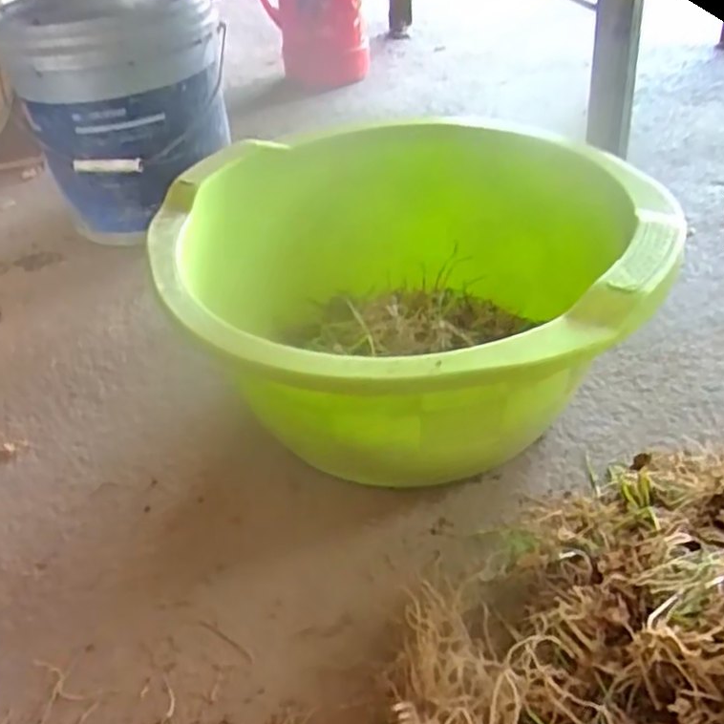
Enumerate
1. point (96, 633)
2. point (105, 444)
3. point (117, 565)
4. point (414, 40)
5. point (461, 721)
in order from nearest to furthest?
1. point (461, 721)
2. point (96, 633)
3. point (117, 565)
4. point (105, 444)
5. point (414, 40)

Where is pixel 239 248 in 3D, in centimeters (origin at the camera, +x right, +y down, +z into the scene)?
(-11.2, -10.4, 64.5)

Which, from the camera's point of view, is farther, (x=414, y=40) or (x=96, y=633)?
(x=414, y=40)

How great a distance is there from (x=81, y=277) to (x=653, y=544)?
0.73 meters

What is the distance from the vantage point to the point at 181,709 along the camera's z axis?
0.42 m

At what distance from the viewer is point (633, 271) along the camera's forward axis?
429mm

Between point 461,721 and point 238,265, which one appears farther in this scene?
point 238,265

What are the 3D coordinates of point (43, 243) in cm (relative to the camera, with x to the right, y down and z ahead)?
(-42.5, -15.9, 93.6)

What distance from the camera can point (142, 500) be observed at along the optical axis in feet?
1.86

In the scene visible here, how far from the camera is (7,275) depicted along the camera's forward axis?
880 mm

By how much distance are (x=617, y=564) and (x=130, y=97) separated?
70.4 centimetres

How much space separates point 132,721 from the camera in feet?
1.37

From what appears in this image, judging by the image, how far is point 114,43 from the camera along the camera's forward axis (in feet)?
2.44

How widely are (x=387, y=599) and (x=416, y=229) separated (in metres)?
0.37

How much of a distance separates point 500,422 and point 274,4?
3.619 feet

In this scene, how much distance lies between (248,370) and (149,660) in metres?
0.20

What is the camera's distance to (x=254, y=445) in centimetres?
59.8

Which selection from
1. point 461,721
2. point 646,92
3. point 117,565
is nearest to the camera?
point 461,721

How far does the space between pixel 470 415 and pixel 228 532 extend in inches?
8.20

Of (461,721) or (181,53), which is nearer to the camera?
(461,721)

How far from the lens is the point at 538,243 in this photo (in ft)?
2.21

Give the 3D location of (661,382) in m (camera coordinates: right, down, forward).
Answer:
(0.258, 0.018, 0.610)

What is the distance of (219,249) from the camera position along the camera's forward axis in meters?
0.64
